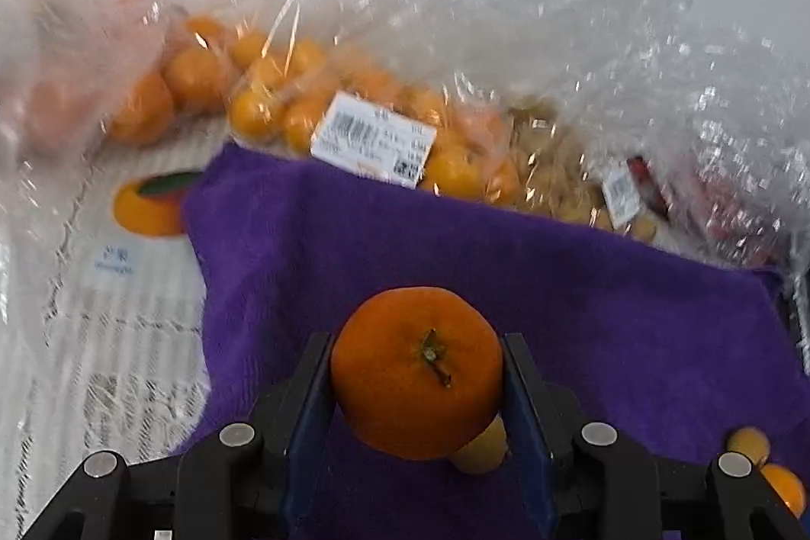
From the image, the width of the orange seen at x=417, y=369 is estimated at 1.5 inches.
